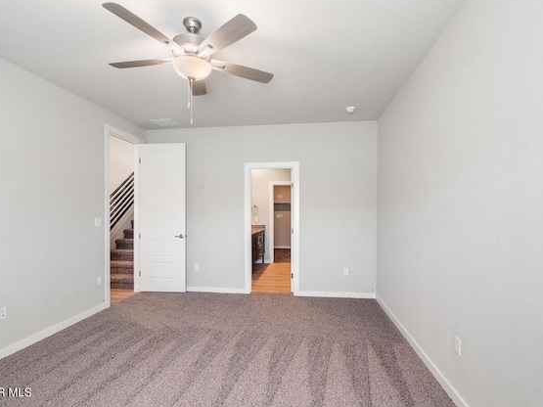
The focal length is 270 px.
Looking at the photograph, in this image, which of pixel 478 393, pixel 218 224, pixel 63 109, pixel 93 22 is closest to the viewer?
pixel 478 393

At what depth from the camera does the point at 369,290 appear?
158 inches

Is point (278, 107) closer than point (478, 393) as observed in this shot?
No

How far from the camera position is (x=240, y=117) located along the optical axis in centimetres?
387

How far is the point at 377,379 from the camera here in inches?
81.0

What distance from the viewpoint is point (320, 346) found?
256 cm

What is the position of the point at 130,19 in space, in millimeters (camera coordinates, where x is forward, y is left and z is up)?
(1438, 738, 967)

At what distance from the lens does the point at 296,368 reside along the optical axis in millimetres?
2203

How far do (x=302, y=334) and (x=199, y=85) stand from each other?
255 cm

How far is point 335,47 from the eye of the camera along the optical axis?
214cm

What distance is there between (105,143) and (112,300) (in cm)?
219

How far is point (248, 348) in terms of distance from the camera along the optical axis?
2523mm

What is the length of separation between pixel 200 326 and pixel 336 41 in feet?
9.95

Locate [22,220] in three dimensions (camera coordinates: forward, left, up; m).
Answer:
(2.56, 2.29, -0.16)

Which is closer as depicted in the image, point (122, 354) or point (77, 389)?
point (77, 389)

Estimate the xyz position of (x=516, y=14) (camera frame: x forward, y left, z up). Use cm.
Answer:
(125, -114, 88)

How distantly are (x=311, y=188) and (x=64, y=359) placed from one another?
335 cm

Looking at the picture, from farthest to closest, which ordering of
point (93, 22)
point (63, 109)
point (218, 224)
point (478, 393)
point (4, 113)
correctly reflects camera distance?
point (218, 224) > point (63, 109) > point (4, 113) > point (93, 22) > point (478, 393)

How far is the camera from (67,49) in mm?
2211

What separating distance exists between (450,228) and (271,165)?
2.78m

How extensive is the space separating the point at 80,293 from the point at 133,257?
1.48m

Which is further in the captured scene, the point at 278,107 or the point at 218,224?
the point at 218,224

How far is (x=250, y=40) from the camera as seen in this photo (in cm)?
205
